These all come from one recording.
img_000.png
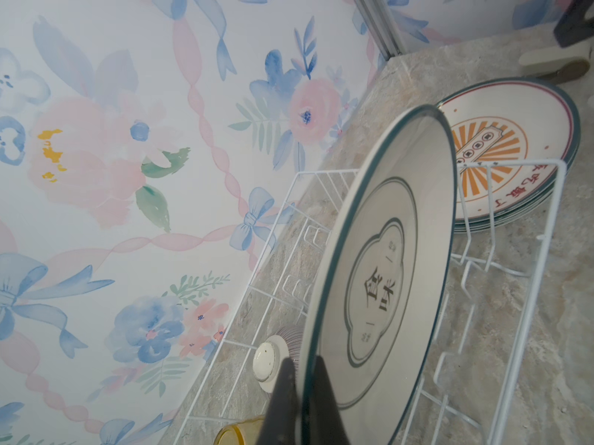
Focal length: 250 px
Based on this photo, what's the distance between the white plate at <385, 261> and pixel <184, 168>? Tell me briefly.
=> Straight line: 43.2cm.
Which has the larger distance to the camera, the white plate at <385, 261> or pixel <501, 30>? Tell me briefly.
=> Pixel <501, 30>.
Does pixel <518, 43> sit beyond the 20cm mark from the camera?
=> Yep.
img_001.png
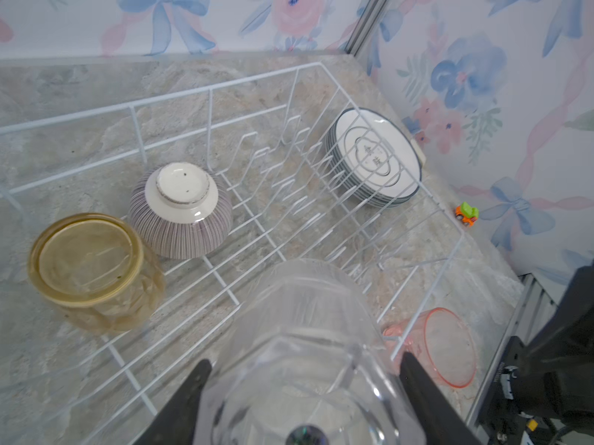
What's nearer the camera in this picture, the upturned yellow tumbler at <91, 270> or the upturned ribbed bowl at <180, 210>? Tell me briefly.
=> The closer one is the upturned yellow tumbler.
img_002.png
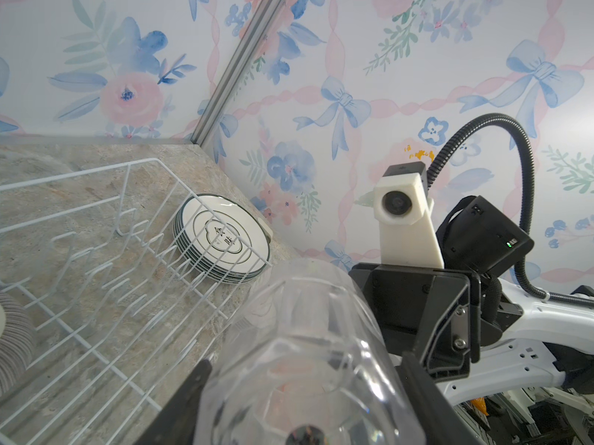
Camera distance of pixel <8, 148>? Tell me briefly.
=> Its depth is about 38.4cm.
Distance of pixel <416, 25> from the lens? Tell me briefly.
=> About 56.0cm.
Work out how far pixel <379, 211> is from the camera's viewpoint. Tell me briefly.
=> Its depth is about 19.5cm.
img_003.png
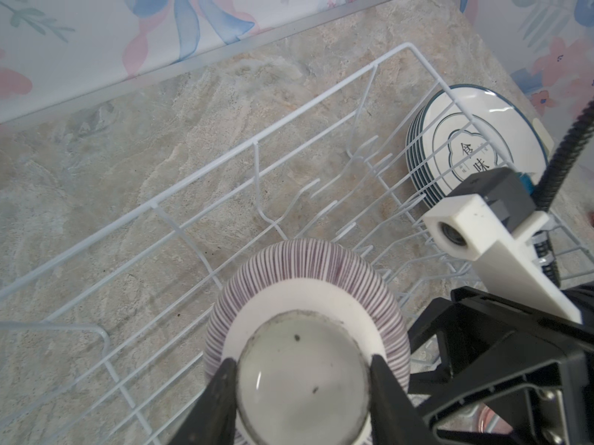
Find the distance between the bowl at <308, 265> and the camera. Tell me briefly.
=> I'd estimate 11.1cm.
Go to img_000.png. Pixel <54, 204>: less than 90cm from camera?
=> Yep.
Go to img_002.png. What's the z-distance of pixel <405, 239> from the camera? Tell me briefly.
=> About 20.3cm from the camera.
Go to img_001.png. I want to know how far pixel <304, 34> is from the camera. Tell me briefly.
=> Pixel <304, 34> sits about 60.3cm away.
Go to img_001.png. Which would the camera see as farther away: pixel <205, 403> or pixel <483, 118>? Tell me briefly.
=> Pixel <483, 118> is further.
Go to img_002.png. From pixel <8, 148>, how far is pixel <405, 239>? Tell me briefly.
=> It's about 56.5cm.
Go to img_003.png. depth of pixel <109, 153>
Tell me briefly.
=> Estimated at 28.7cm.
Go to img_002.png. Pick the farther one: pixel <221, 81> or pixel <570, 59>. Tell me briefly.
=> Pixel <221, 81>, I'd say.
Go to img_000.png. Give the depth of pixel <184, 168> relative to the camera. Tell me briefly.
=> 47.5cm from the camera.
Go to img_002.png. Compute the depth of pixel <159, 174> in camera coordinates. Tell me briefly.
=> About 56.6cm from the camera.
